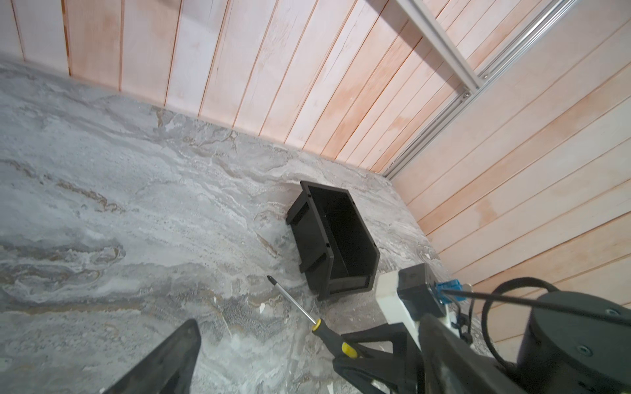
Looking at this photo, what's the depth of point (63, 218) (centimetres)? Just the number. 23.7
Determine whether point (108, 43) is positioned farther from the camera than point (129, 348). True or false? True
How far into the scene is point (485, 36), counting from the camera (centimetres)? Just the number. 56.8
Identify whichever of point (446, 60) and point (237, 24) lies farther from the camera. point (446, 60)
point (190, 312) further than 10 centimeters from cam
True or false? True
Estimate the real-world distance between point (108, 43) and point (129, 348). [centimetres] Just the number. 42.2
